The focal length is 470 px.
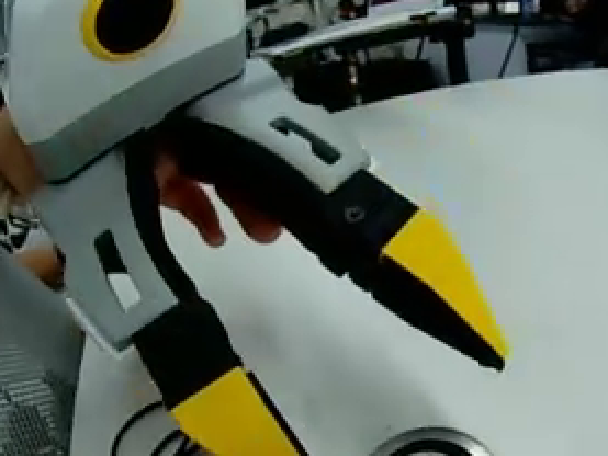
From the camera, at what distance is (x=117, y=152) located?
0.437ft

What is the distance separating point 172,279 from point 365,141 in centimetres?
35.7

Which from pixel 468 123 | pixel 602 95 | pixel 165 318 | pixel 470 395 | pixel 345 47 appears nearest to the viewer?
pixel 165 318

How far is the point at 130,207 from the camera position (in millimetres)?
127

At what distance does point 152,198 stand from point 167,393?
60 millimetres

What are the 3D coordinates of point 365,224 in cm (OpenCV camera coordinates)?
(1.7, -0.1, 12.6)

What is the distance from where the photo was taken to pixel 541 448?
0.403 ft

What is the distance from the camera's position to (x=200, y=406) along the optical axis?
0.10 m

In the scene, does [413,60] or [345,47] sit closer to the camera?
[345,47]

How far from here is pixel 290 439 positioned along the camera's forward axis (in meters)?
0.10

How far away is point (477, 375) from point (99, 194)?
145 mm

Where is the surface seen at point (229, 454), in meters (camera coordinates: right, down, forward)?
(-0.020, 0.051, 0.098)

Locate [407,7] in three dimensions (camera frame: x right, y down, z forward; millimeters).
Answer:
(140, -361, 678)

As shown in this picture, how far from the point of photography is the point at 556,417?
13.1cm

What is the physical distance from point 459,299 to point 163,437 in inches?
5.41

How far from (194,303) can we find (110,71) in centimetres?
6.5

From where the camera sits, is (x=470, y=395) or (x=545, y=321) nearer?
(x=470, y=395)

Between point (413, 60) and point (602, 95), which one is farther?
point (413, 60)

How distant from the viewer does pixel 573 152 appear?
330mm

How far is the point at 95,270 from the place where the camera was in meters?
0.12

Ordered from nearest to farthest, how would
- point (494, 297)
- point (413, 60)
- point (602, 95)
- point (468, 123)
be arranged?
point (494, 297)
point (468, 123)
point (602, 95)
point (413, 60)

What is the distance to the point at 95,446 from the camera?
0.18 meters

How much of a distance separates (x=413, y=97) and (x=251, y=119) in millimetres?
496
